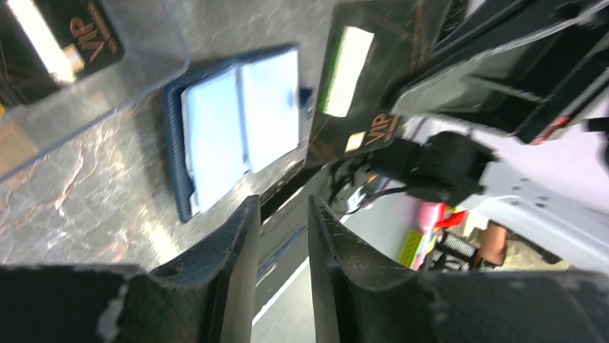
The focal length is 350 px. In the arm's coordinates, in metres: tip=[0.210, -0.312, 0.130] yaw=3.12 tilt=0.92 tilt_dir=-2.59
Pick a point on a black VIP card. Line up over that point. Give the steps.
Black VIP card: at (29, 33)
Where the gripper would land: (139, 132)
Error right in the image ≈ -0.049 m
Error up in the image ≈ 0.066 m
Image right, in the arm's axes = (cos(yaw), sin(yaw)) = (cos(3.12), sin(3.12)) = (-1.000, 0.022)
Image up, in the arm's axes = (-sin(yaw), cos(yaw)) = (-0.022, -1.000)
Move = error right × image right + error up × image up = -0.049 × (-1.000, 0.022) + 0.066 × (-0.022, -1.000) = (0.048, -0.067) m
Goal = tip + move = (0.210, -0.312) + (0.048, -0.067) = (0.258, -0.379) m
Length of the move = √(0.048² + (-0.067)²) = 0.082 m
Lined up already (within 0.02 m)? 0.082 ≥ 0.02, so no
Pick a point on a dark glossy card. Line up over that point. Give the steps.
Dark glossy card: at (385, 29)
Where the gripper would land: (139, 132)
Error right in the image ≈ 0.037 m
Error up in the image ≈ 0.069 m
Image right, in the arm's axes = (cos(yaw), sin(yaw)) = (cos(3.12), sin(3.12)) = (-1.000, 0.022)
Image up, in the arm's axes = (-sin(yaw), cos(yaw)) = (-0.022, -1.000)
Move = error right × image right + error up × image up = 0.037 × (-1.000, 0.022) + 0.069 × (-0.022, -1.000) = (-0.039, -0.068) m
Goal = tip + move = (0.210, -0.312) + (-0.039, -0.068) = (0.171, -0.380) m
Length of the move = √((-0.039)² + (-0.068)²) = 0.078 m
Lined up already (within 0.02 m)? 0.078 ≥ 0.02, so no
